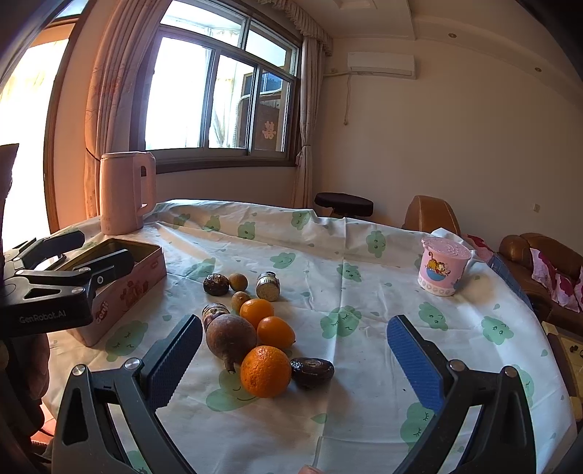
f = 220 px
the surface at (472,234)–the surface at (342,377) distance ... 2.56 m
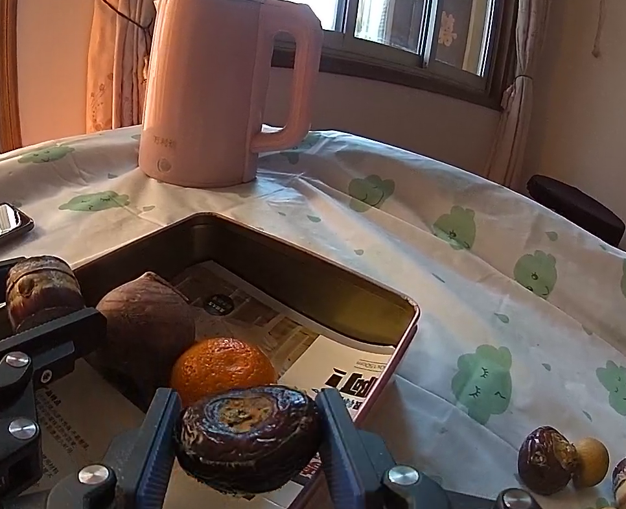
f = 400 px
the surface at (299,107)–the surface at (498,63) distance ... 2.10 m
